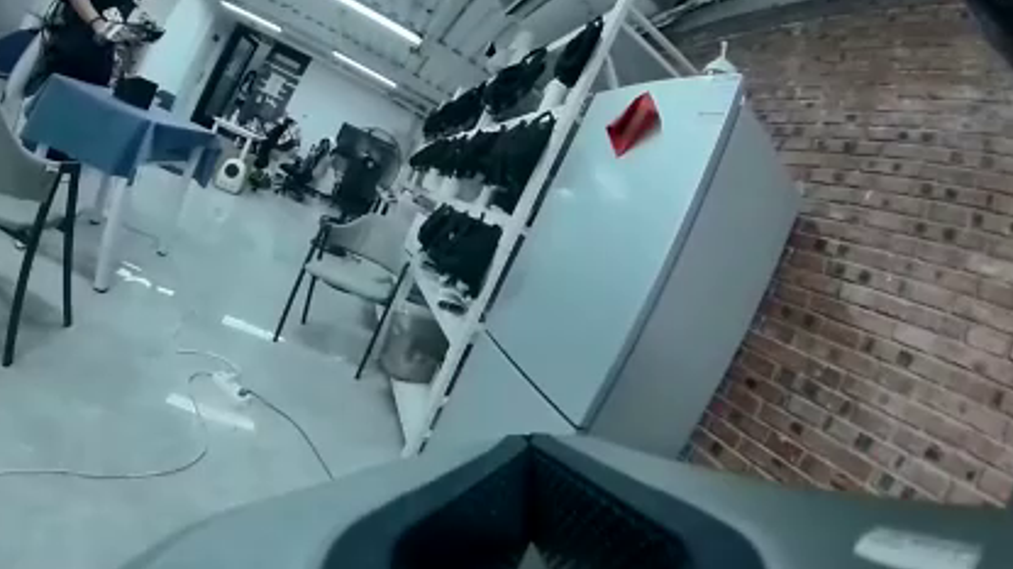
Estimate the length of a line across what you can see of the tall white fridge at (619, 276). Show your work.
Real span ≈ 68.3 cm
Endpoints: (531, 232), (741, 337)
Span in the image = √((741 − 531)² + (337 − 232)²) = 235 px
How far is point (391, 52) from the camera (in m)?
4.568
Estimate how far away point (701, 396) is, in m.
0.966
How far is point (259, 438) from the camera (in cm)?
101.8
